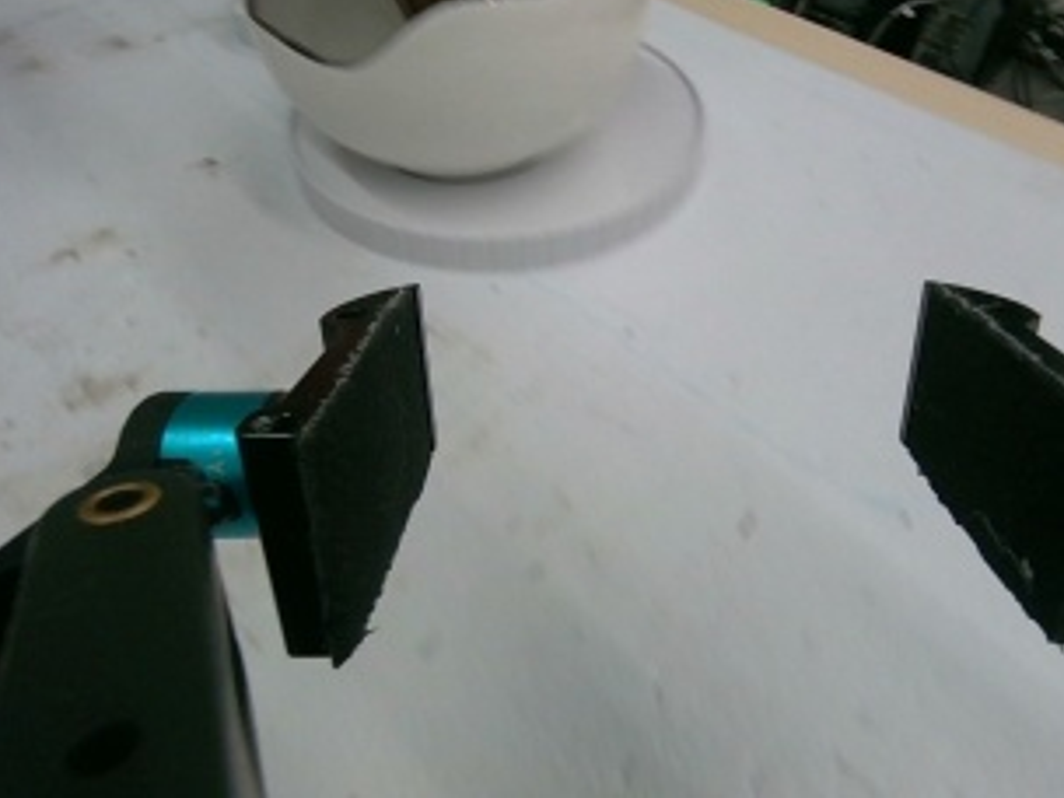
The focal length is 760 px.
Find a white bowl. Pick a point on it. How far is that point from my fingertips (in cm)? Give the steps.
Where the fingertips would meet: pixel (668, 421), depth ≈ 11.2 cm
White bowl: pixel (488, 78), depth ≈ 22.2 cm
Forward = object depth − fingertip depth = 22.2 − 11.2 = 11.0 cm
Right of the fingertips ≈ -4.4 cm
Down from the fingertips ≈ -9.4 cm
Distance = √(forward² + right² + down²) = √(11.0² + (-4.4)² + (-9.4)²) = 15.1 cm
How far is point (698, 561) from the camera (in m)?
0.199
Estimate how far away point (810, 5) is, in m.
1.468
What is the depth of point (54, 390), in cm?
22.8
